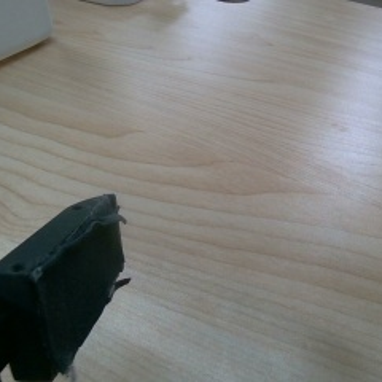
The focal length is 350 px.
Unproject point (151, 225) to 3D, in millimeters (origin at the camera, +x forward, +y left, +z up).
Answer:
(207, 22, -20)

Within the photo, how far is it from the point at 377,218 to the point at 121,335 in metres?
0.164

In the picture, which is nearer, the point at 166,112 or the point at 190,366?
the point at 190,366

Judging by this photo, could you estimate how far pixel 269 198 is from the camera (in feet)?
0.723

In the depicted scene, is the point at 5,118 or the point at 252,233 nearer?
the point at 252,233

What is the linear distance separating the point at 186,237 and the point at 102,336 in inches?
2.57

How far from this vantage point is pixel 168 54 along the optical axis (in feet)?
1.130

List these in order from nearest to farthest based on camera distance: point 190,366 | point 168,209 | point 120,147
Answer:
point 190,366 → point 168,209 → point 120,147

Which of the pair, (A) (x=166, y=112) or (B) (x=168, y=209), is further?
(A) (x=166, y=112)

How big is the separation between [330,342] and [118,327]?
0.331 ft

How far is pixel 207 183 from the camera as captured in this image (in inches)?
9.02

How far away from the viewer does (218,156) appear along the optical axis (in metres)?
0.246

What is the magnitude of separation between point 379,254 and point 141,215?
0.471ft

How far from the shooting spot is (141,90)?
30.2 centimetres

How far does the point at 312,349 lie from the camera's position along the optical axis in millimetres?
157

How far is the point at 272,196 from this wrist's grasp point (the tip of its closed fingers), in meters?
0.116

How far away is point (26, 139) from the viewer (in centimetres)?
25.7

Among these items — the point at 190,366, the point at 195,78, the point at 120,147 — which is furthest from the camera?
the point at 195,78

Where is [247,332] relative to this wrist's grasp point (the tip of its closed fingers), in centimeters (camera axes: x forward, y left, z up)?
(5.5, -0.1, -6.1)

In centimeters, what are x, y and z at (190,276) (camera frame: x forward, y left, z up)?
(18.5, 0.0, -4.5)

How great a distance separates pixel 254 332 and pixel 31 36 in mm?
313

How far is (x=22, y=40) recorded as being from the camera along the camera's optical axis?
1.061 ft

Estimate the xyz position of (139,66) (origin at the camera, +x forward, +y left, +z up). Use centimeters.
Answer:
(32.9, 4.6, 11.5)

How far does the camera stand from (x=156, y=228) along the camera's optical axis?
0.206m

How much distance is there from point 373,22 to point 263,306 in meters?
0.422

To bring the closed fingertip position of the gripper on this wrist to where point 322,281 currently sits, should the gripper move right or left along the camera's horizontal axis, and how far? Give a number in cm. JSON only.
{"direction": "right", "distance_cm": 4.5}

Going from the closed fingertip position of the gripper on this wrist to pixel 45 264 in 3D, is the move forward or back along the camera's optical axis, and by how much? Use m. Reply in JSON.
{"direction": "back", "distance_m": 0.042}
